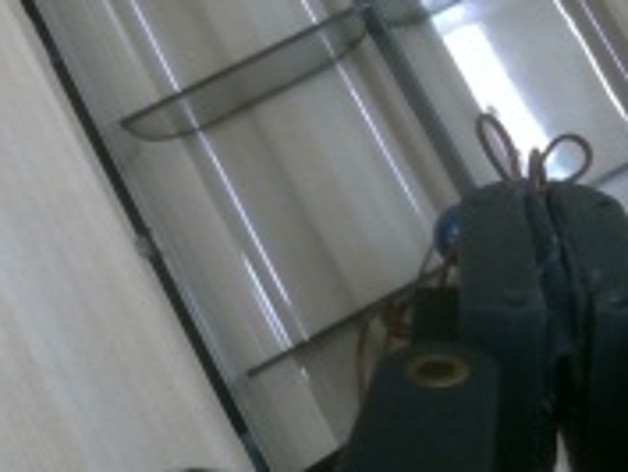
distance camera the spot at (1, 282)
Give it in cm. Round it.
20 cm
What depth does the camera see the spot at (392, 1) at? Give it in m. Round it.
0.17 m
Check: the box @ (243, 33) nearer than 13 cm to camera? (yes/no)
No
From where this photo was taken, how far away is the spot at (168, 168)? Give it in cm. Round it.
19 cm
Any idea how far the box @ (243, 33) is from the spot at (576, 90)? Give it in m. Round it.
0.08 m
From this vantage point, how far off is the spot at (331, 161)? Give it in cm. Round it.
19 cm
